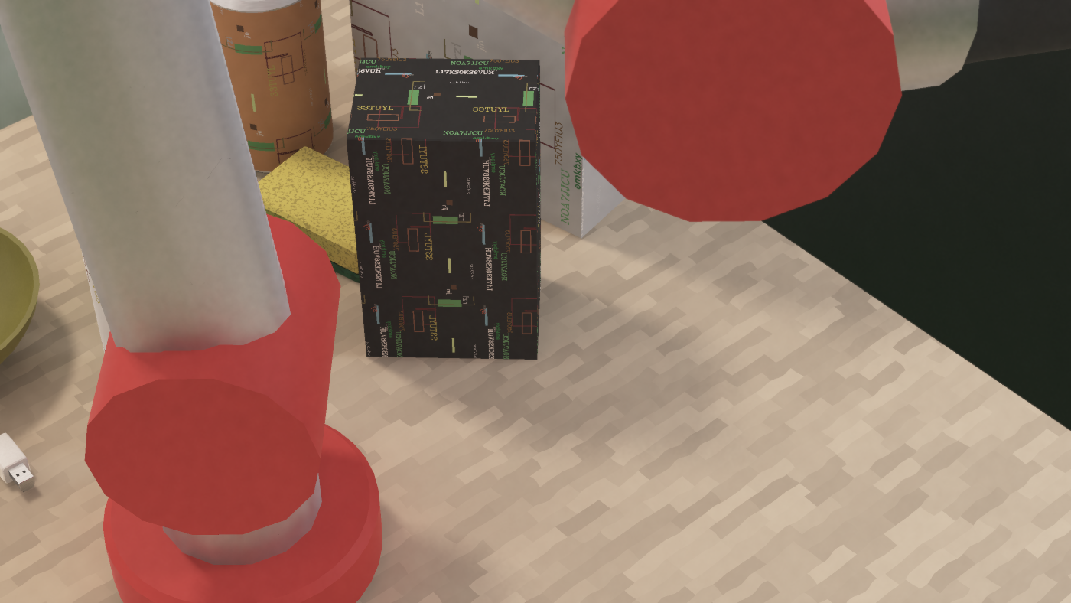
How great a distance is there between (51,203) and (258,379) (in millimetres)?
388

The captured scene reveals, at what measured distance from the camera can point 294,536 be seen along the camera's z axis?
87.9 centimetres

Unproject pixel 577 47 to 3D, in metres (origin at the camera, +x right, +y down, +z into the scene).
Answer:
(0.012, -0.074, 0.554)

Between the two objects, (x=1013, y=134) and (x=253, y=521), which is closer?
(x=253, y=521)

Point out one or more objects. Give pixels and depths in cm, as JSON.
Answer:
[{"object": "box", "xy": [447, 206], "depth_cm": 94.5}]

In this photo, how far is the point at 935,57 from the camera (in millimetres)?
596

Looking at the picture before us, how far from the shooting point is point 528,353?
1.01 metres

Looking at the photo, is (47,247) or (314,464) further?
(47,247)

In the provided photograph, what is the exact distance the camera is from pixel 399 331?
100.6cm

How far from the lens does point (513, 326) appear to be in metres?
1.00

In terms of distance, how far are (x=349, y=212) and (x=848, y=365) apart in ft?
0.94

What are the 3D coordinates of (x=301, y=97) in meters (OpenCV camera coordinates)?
(-0.135, -0.117, 1.098)

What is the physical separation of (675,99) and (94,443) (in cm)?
34.2

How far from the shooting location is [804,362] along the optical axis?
39.97 inches

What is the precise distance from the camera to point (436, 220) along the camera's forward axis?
0.95 metres

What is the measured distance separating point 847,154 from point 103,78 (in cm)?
27.3

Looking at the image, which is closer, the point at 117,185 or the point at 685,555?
the point at 117,185

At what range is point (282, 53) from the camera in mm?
1072
